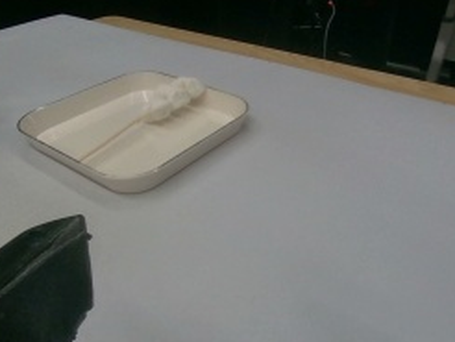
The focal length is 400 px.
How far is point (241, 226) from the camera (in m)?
0.252
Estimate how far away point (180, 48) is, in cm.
51.4
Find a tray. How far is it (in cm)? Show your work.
Position in the image: (89, 130)
Opposite edges: (59, 161), (231, 94)
Size in the image = √((231 - 59)² + (161 - 94)²) = 185 px
Actual size ≈ 15.6 cm
Distance from the camera = focal length · actual size / size in the image = 400 · 15.6 / 185 = 33.7 cm
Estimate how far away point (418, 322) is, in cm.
19.6
